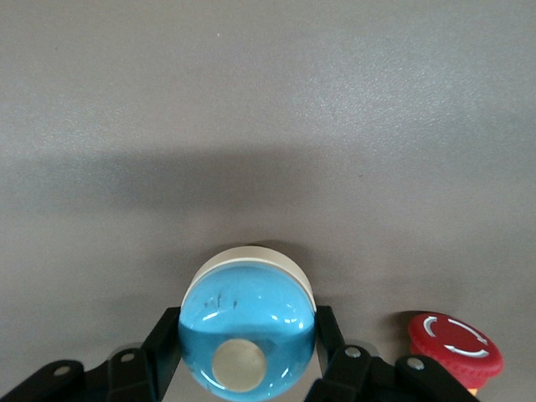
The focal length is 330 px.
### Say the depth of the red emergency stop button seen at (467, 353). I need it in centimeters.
About 13.8 centimetres.

